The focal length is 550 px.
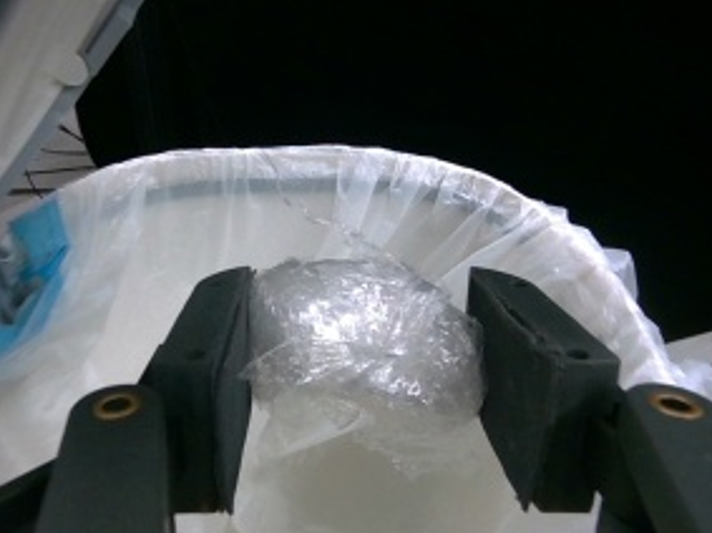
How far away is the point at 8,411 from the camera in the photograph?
0.14 meters

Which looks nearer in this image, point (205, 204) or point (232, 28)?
point (205, 204)

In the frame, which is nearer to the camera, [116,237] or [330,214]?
[116,237]

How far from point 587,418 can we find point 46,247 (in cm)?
17.4

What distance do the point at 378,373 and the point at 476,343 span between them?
0.02 m

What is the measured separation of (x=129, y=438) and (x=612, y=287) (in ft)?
0.56

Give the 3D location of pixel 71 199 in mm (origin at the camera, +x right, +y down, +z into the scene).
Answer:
(-111, -26, 205)

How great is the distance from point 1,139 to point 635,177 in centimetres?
107.3

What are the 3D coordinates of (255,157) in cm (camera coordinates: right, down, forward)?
(-4.7, -5.0, 24.9)

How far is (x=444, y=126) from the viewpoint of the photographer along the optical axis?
3.516 feet

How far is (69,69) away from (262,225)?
105 millimetres

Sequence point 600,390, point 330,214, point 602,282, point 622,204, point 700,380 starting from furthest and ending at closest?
point 622,204
point 330,214
point 602,282
point 700,380
point 600,390

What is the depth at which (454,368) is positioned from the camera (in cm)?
8.9

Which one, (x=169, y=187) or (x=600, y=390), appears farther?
(x=169, y=187)

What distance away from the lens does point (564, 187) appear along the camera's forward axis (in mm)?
1078

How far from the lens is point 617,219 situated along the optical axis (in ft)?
3.60

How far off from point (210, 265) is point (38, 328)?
0.336ft

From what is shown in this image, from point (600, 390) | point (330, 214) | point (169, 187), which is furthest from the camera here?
point (330, 214)

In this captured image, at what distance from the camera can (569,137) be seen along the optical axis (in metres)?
1.01

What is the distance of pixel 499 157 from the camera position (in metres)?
1.07

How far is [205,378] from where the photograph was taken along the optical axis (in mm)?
69

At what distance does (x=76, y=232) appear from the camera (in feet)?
0.64

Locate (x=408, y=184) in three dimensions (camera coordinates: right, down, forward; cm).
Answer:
(2.4, -3.8, 25.7)
